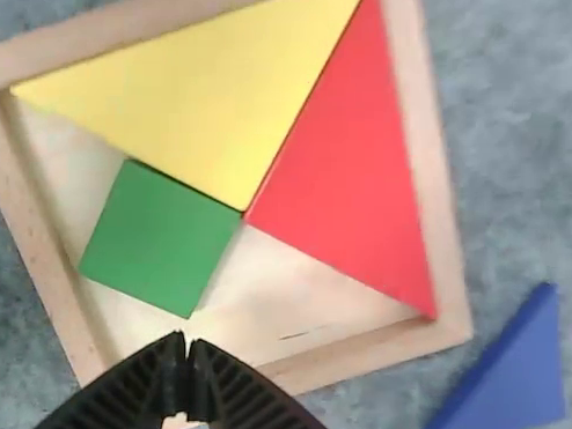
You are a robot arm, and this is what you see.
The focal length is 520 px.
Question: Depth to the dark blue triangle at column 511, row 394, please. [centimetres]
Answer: 17.3cm

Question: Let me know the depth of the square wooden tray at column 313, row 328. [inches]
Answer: 6.6in

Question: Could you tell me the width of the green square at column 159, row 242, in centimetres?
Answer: 3.4cm

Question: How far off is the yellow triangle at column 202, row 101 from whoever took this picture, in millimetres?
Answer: 137mm

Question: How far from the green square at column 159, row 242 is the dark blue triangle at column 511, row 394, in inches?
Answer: 4.9in

